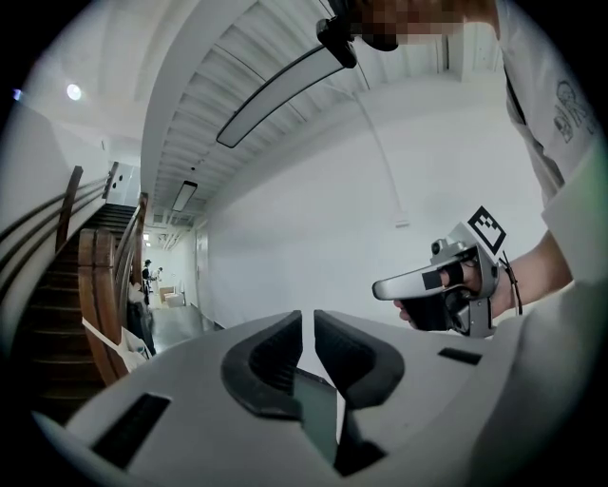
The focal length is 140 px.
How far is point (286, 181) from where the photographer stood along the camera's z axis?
1.34 meters

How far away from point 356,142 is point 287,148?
763mm

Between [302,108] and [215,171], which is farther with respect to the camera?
[215,171]

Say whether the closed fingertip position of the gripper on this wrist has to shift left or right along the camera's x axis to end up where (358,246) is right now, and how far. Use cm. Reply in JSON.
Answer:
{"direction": "right", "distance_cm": 35.2}

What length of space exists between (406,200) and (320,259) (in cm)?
71.2

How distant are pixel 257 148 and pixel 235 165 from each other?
499 mm

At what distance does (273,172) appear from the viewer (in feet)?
4.83

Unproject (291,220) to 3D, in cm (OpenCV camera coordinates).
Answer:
(-12.0, -19.4, 127.1)

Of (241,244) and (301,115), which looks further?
(241,244)

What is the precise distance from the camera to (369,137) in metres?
0.89

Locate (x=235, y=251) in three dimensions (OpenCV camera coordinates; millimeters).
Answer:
(-934, 133, 1815)

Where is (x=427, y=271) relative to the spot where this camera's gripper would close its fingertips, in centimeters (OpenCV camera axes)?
(12.7, -2.0, 1.8)

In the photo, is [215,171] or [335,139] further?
[215,171]

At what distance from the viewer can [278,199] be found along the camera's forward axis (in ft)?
4.54

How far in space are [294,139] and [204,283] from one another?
302.6cm

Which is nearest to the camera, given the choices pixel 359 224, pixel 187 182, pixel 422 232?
pixel 422 232

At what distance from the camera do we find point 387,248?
2.668 feet

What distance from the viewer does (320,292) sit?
1057mm

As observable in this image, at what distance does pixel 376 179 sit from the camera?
864mm

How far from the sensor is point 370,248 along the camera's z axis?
0.87 metres

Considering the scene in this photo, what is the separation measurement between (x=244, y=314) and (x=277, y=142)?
215.8 cm

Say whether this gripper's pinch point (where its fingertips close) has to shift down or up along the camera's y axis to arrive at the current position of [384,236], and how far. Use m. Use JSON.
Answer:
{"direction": "up", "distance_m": 0.087}

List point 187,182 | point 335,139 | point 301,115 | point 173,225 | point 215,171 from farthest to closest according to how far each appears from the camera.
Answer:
point 173,225 > point 215,171 > point 187,182 > point 301,115 > point 335,139

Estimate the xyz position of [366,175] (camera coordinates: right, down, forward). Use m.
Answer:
(0.432, -0.465, 0.907)

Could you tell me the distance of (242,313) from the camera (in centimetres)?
166.6

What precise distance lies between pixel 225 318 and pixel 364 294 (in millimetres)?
2161

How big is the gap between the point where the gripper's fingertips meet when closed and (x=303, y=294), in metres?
1.10
